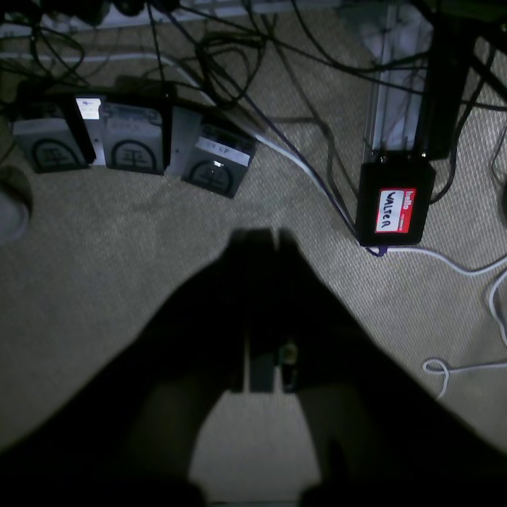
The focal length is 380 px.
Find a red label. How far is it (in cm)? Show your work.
Location: (393, 204)
Edges: (391, 232), (398, 188)
Span in the image = sqrt((398 - 391)**2 + (232 - 188)**2) = 45 px
Actual span ~ 7.3 cm
Distance = focal length * actual span / span in the image = 380 * 7.3 / 45 = 61.6 cm
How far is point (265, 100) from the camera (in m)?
0.56
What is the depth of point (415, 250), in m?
0.71
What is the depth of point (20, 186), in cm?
64.8
